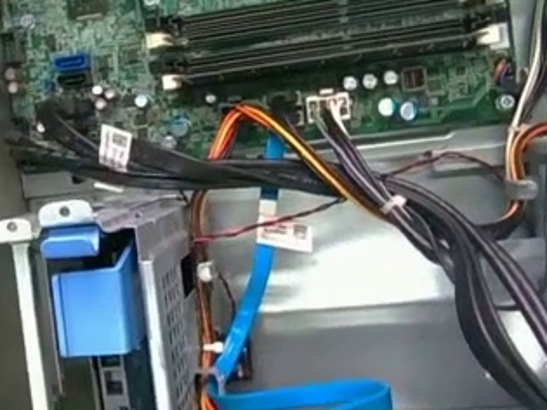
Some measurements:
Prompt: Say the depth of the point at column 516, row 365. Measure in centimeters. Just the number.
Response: 23.4

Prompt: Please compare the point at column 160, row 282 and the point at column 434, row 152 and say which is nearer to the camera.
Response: point at column 160, row 282

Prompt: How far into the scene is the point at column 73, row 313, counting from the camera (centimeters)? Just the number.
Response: 20.6

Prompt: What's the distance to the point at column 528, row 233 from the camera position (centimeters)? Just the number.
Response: 30.8

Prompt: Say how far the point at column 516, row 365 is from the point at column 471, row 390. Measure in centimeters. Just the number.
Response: 13.3

